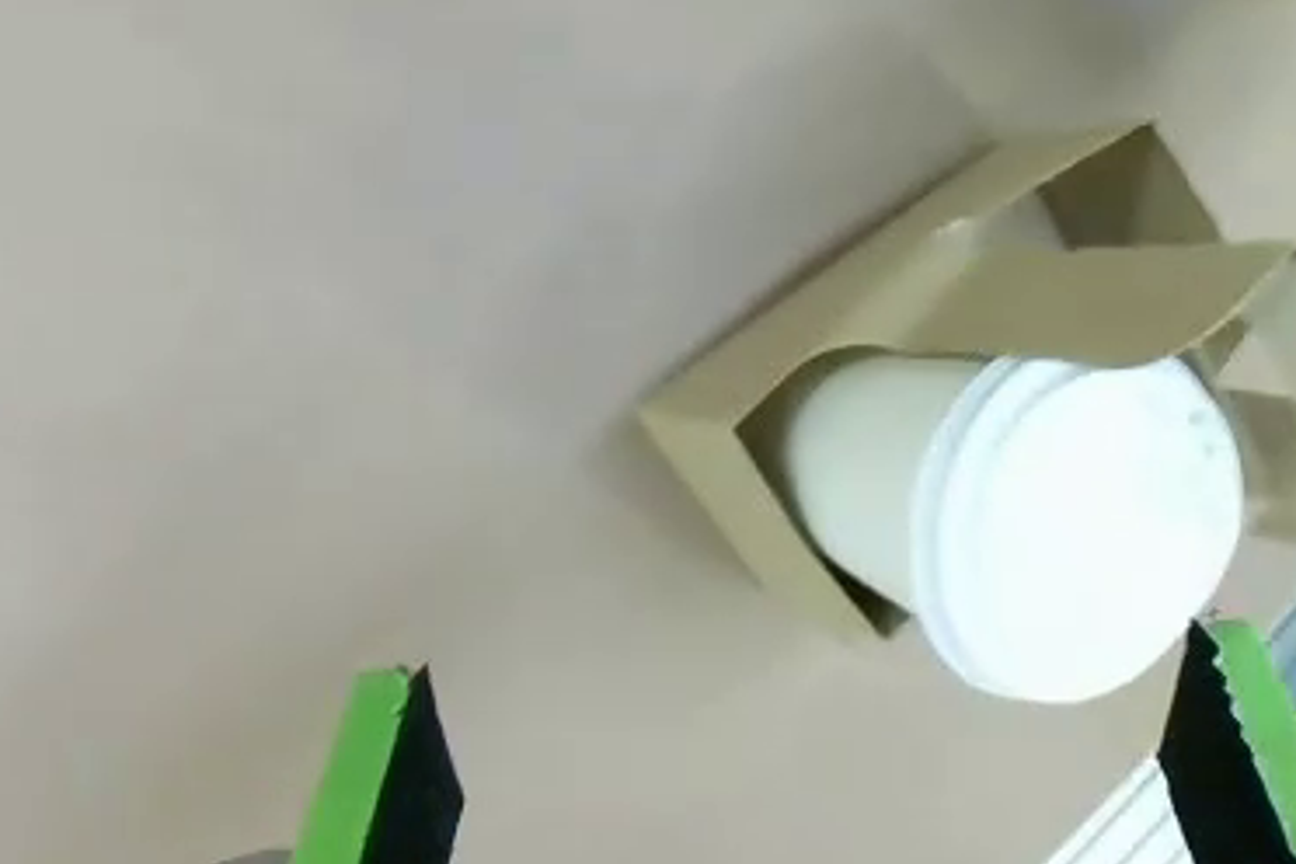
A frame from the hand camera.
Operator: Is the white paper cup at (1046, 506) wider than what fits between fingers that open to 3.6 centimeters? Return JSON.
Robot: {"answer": true}
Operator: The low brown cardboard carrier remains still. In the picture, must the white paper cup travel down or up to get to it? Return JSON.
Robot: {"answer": "up"}
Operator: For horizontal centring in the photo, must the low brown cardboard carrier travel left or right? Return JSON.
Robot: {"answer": "left"}
